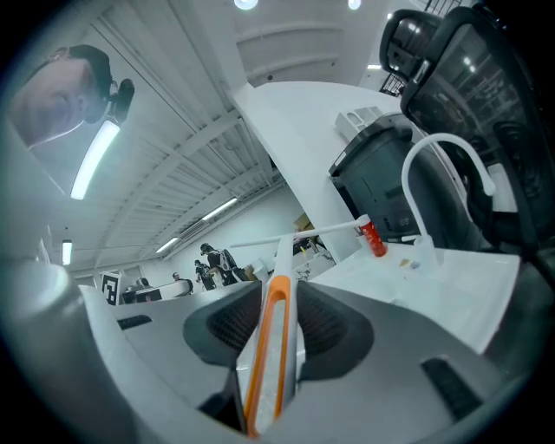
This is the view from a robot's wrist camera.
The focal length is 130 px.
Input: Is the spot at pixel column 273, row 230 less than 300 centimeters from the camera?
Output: No.
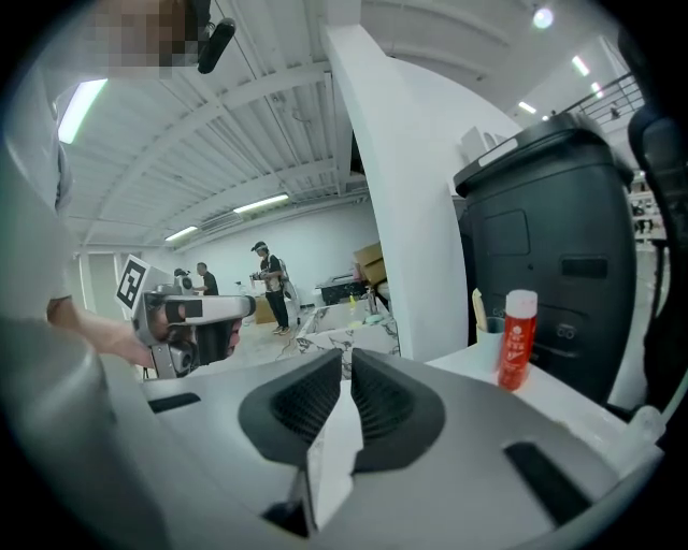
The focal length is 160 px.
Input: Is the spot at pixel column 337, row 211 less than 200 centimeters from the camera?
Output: No.
